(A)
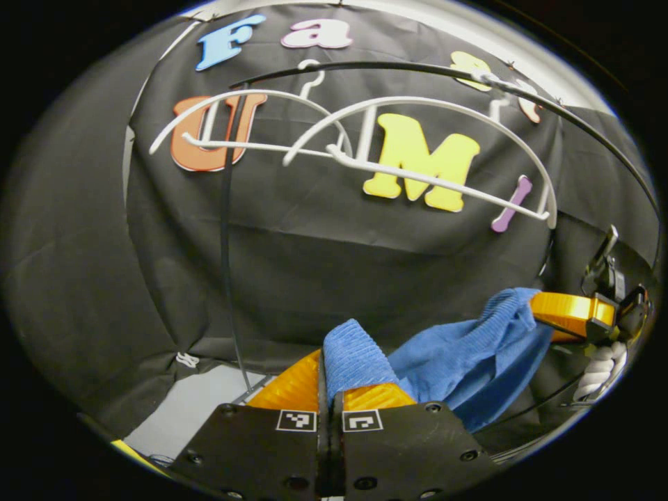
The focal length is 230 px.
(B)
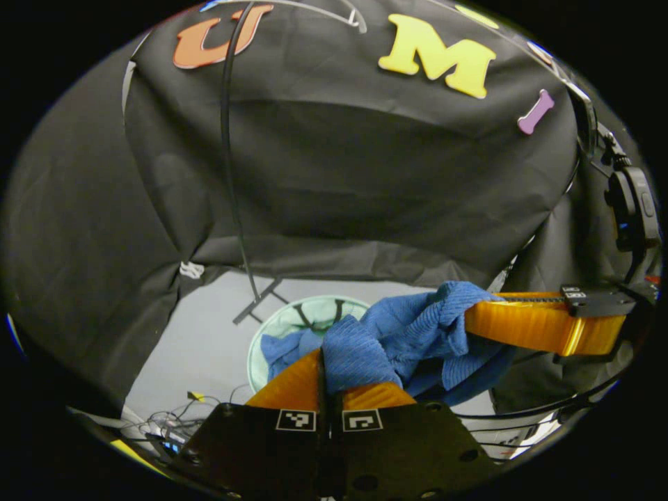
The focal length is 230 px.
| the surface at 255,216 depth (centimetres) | 73.3 |
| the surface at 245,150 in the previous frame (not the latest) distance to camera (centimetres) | 51.3 |
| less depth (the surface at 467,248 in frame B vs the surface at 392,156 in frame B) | surface at 392,156 in frame B |
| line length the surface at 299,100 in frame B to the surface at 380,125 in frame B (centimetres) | 22.7 |
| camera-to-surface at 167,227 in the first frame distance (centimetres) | 58.8 |
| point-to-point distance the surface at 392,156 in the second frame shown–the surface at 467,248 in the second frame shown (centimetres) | 58.6 |
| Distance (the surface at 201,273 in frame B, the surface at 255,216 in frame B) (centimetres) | 44.6 |
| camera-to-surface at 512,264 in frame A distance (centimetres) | 70.6 |
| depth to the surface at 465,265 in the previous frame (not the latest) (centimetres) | 72.8 |
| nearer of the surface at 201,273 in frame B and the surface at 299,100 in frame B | surface at 299,100 in frame B |
